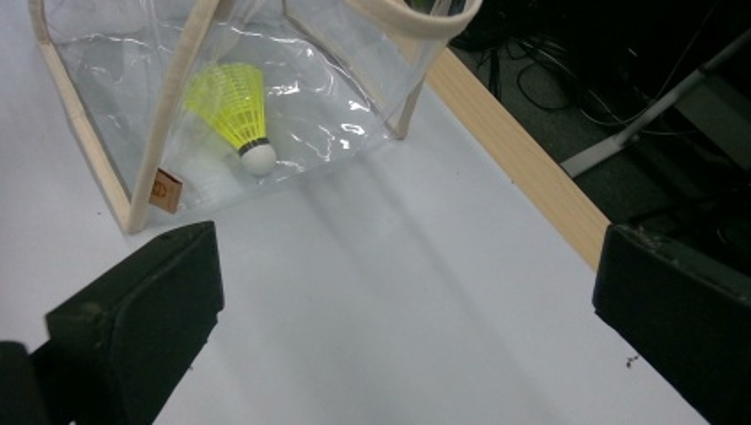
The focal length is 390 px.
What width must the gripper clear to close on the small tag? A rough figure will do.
2 centimeters
